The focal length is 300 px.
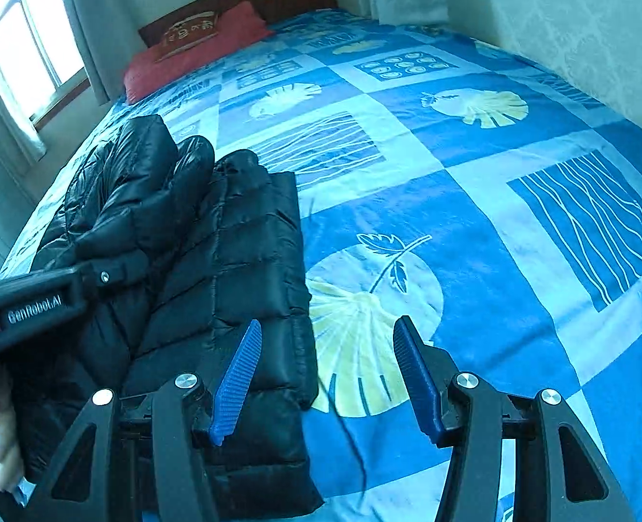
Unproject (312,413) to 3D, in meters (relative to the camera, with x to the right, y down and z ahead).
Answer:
(-0.006, 0.099, 0.174)

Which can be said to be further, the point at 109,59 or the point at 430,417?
the point at 109,59

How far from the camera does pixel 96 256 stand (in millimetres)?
154

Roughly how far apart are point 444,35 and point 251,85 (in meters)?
0.499

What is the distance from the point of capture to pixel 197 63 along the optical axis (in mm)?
1057

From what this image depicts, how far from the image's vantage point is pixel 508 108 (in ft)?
0.998

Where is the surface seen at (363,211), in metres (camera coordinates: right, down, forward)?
(0.038, -0.044, 0.262)

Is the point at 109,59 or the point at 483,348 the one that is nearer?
the point at 483,348

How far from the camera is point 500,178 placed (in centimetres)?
24.1

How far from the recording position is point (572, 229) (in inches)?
7.41

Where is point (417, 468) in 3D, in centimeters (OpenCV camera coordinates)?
(5.5, 12.3, 13.6)

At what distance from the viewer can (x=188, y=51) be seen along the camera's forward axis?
1.049m

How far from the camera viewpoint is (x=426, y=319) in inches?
7.59

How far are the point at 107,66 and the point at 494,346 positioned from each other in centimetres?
210.5

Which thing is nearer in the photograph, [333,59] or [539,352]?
[539,352]

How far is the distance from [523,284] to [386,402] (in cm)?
13.1

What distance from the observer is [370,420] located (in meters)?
0.163

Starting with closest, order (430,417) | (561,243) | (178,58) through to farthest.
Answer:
(430,417) < (561,243) < (178,58)

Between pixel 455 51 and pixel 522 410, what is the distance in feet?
2.185

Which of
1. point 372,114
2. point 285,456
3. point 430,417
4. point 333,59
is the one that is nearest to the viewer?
point 430,417

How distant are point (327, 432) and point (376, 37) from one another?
0.873 metres

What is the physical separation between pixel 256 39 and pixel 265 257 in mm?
1371

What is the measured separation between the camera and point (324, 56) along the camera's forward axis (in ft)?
2.008
